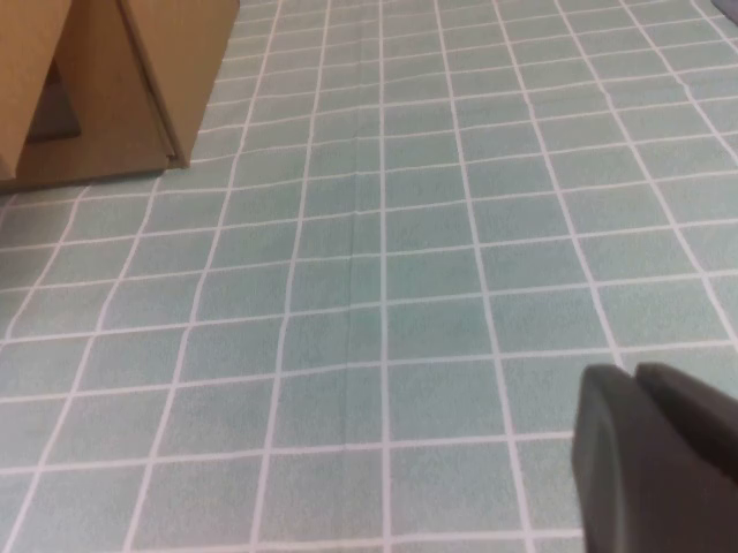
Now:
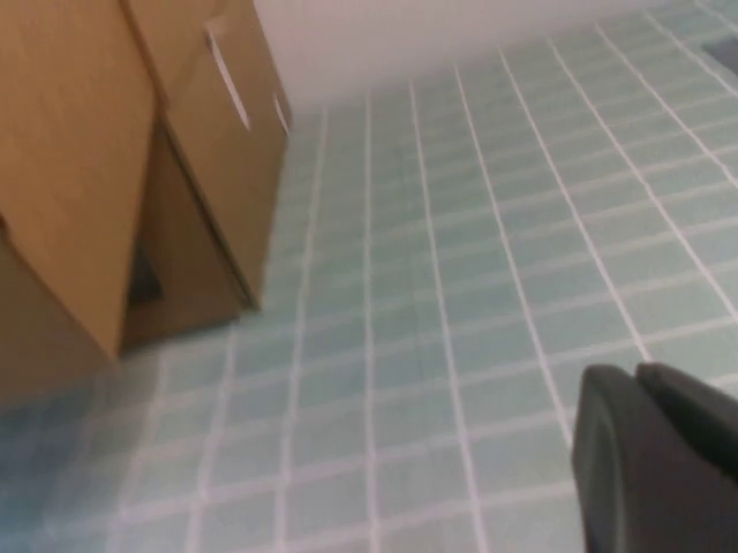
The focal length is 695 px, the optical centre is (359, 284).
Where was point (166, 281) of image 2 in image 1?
[88, 116]
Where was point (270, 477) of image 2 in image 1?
[177, 325]
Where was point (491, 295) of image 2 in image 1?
[434, 180]
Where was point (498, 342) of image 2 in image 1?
[434, 224]
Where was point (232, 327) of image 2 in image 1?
[156, 180]
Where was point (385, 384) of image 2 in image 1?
[312, 250]
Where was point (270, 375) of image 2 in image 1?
[191, 229]
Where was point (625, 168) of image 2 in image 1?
[586, 80]
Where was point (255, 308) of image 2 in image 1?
[183, 164]
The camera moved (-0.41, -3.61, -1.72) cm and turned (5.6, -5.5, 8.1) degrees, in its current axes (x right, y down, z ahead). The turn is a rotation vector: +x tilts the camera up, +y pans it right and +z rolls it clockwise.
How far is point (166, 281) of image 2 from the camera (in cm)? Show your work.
In image 1: (88, 116)
Lens distortion: small
With the camera's turn undone = (88, 116) rotated by (-5.6, 5.5, -8.1) degrees = (151, 224)
Disparity in y = 224 − 281 = -57 px
Pixels from centre = 224 − 284 = -60 px
Depth = (focal length × move down − pixels from centre × move ahead) / disparity = (695 × (-3.61) − (-60) × (-1.72)) / (-57) = (-2508.95 − 103.2) / (-57) = -2612.15 / (-57) = 45.8 cm
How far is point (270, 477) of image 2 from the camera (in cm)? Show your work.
In image 1: (177, 325)
Lens distortion: small
With the camera's turn undone = (177, 325) rotated by (-5.6, 5.5, -8.1) degrees = (257, 413)
Disparity in y = 413 − 477 = -64 px
Pixels from centre = 413 − 284 = 129 px
Depth = (focal length × move down − pixels from centre × move ahead) / disparity = (695 × (-3.61) − 129 × (-1.72)) / (-64) = (-2508.95 − (-221.88)) / (-64) = -2287.07 / (-64) = 35.7 cm
